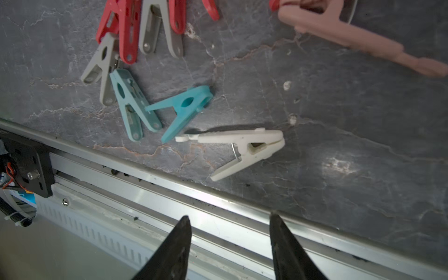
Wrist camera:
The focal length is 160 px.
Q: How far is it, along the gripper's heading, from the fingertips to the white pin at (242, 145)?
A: 2.6 cm forward.
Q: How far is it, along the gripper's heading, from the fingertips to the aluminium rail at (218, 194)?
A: 3.6 cm forward.
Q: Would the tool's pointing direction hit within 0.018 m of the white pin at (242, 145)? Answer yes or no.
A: no
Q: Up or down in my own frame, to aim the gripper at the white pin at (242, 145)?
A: Up.
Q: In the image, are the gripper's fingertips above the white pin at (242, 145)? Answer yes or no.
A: No.
